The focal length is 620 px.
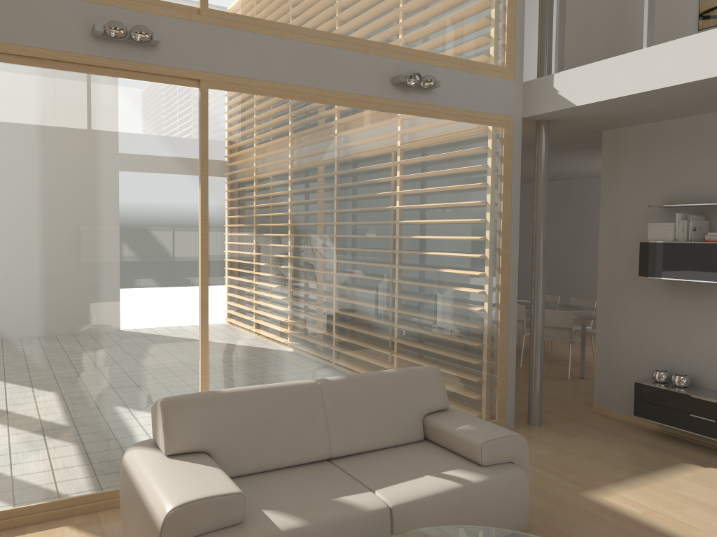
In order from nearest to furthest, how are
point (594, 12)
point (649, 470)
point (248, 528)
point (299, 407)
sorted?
point (248, 528)
point (299, 407)
point (649, 470)
point (594, 12)

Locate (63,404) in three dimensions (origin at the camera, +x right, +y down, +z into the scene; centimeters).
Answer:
(-173, 80, 364)

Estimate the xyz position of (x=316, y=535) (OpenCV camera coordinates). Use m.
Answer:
(-0.18, 1.17, 2.71)

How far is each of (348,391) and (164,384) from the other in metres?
1.21

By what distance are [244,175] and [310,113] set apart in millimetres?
665

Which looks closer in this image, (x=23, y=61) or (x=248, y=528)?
(x=248, y=528)

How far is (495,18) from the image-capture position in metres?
5.10

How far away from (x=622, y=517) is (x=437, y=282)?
2.08 metres

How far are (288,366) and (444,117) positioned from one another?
2275 mm

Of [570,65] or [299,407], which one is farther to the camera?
[570,65]

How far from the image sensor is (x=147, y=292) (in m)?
3.84

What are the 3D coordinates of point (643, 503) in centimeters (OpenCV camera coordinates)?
(181, 149, 395)

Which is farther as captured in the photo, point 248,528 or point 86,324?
point 86,324

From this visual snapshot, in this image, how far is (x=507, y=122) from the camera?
523 cm

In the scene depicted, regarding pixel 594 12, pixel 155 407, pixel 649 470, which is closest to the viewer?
pixel 155 407

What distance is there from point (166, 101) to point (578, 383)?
18.1 feet

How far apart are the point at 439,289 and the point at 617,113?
2.06 meters

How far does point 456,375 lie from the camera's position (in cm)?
510

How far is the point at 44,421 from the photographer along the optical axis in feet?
11.8

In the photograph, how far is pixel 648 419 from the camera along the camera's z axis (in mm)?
5212

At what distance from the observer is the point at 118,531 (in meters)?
3.49

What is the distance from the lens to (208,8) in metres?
3.91

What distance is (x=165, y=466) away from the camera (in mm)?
2946
